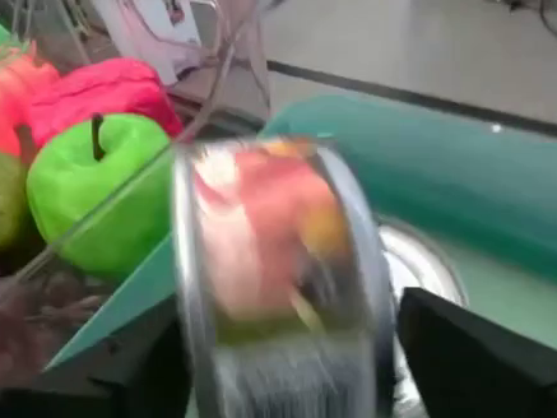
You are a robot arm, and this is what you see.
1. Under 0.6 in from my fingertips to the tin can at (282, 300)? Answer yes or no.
No
